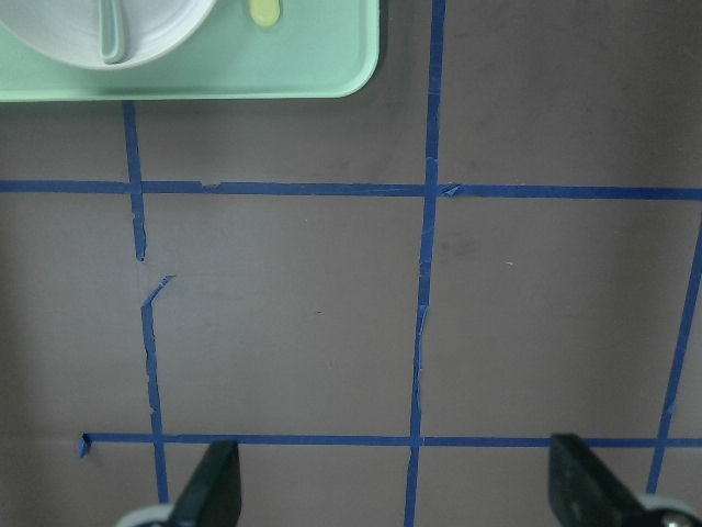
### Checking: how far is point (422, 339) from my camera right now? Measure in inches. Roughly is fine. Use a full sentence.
In camera coordinates, point (422, 339) has a depth of 18 in.

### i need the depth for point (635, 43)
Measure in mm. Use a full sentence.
Point (635, 43) lies at roughly 390 mm from the camera.

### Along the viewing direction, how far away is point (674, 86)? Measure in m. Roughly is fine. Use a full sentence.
The range from the camera to point (674, 86) is 0.40 m.

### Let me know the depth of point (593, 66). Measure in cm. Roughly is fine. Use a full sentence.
The z-distance from the camera to point (593, 66) is 39 cm.

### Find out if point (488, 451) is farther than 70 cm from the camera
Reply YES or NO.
NO

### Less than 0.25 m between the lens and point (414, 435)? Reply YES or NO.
NO

